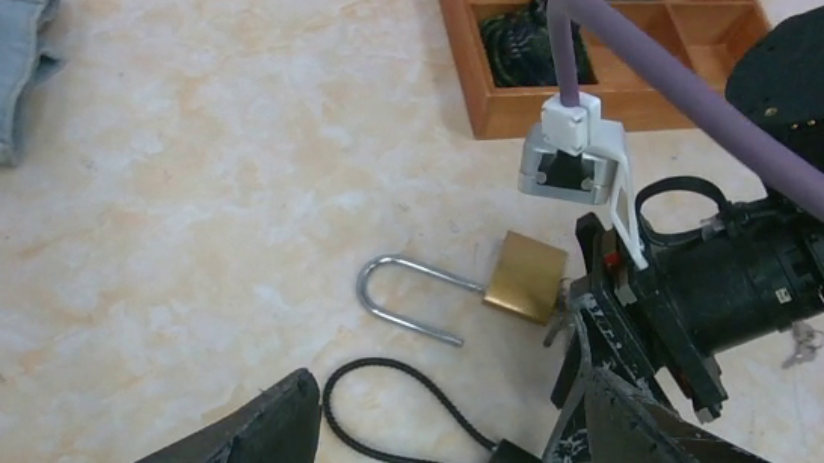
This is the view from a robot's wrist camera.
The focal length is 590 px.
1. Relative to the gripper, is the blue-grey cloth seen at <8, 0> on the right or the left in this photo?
Left
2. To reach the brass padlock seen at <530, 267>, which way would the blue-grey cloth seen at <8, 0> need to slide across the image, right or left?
Right
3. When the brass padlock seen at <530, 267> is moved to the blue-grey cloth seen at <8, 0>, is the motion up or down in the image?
Up
